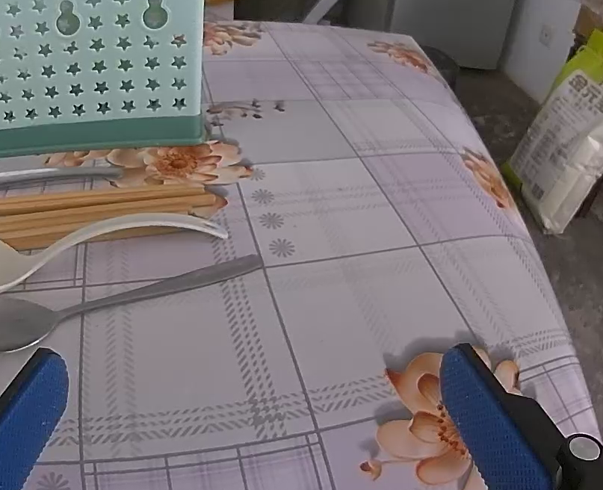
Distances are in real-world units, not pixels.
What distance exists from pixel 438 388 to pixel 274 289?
0.350ft

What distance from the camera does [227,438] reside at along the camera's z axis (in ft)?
0.63

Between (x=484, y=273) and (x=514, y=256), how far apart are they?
0.04 metres

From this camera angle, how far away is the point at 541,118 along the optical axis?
1143 millimetres

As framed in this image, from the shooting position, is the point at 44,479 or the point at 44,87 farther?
the point at 44,87

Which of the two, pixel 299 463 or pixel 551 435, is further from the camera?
pixel 299 463

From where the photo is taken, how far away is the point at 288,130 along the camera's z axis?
0.39 meters

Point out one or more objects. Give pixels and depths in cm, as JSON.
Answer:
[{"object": "table", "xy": [358, 200], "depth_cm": 33.2}, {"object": "mint-green perforated utensil holder", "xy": [81, 57], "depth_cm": 28.3}, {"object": "small metal spoon", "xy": [20, 323], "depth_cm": 21.3}]

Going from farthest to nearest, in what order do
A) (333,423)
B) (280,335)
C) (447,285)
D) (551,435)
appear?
(447,285) > (280,335) > (333,423) > (551,435)

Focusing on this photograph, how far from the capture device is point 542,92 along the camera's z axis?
1794 millimetres

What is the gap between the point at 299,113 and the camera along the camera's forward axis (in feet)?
1.36

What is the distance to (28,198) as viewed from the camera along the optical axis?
11.09 inches

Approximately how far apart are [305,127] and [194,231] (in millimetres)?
164

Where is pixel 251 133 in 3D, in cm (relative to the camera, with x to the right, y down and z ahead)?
(-4.2, -9.5, 38.2)

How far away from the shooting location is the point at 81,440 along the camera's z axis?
177mm

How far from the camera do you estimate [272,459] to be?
0.619 feet

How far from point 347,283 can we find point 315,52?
380 mm

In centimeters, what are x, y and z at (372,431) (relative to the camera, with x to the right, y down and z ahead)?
(3.5, 8.8, 20.4)
